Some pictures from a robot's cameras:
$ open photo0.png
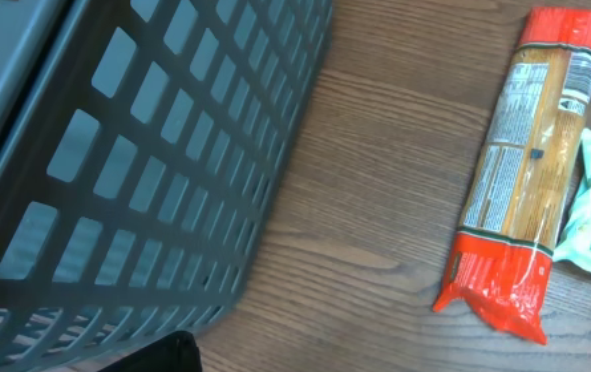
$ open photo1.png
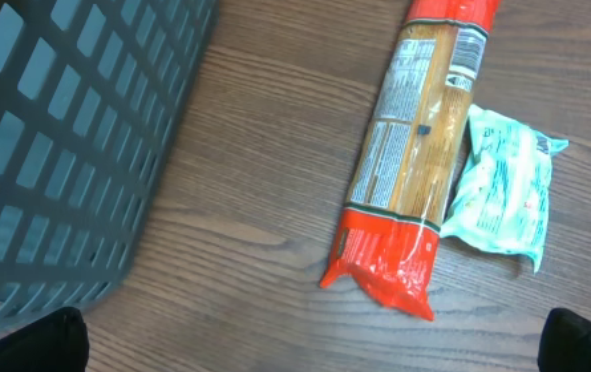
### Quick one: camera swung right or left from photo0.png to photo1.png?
right

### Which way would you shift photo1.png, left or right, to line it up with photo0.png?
right

